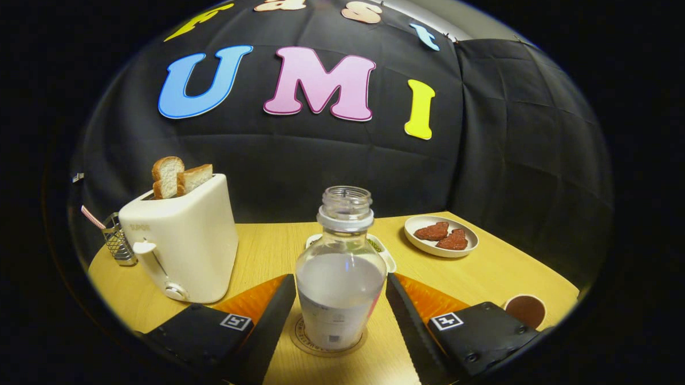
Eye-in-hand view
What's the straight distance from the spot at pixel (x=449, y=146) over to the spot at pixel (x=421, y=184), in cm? The distance is about 29.2 cm.
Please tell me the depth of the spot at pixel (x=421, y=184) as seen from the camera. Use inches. Depth: 29.6 in.
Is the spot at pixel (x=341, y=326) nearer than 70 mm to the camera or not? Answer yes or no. No
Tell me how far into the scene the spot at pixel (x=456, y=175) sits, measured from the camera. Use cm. 87.6 cm, roughly.
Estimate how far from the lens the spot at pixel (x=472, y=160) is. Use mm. About 815 mm from the camera.
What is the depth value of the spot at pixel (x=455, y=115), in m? 0.767 m from the camera.
